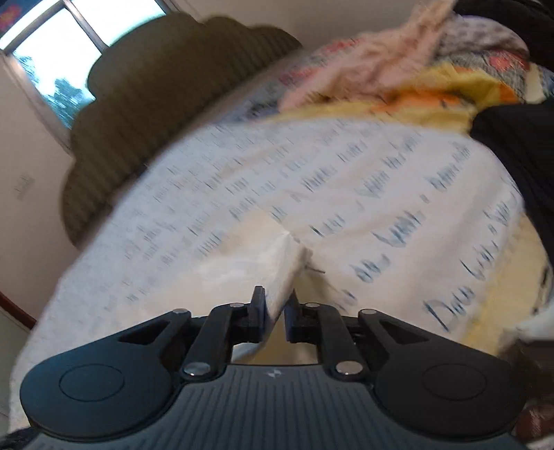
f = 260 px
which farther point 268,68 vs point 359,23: point 268,68
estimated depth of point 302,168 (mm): 344
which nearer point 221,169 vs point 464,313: point 464,313
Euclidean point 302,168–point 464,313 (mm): 270
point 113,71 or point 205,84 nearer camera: point 113,71
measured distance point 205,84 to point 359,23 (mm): 1100
